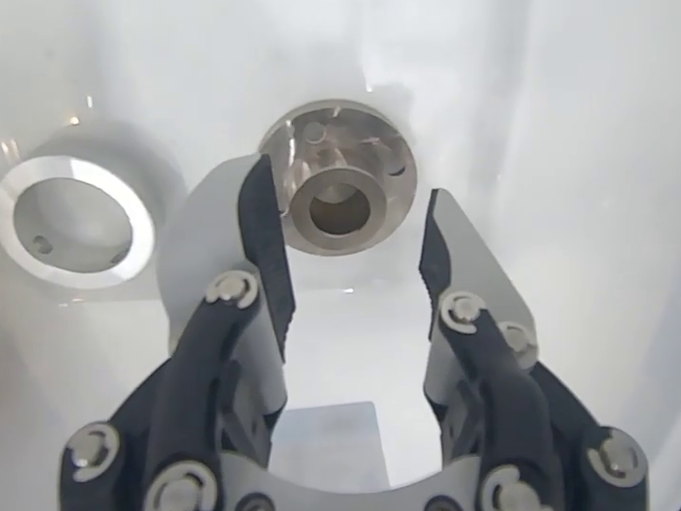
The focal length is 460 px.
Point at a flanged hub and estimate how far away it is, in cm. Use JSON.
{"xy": [339, 176], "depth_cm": 14.0}
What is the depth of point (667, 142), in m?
0.169
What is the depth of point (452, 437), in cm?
8.5
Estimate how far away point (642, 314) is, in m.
0.208
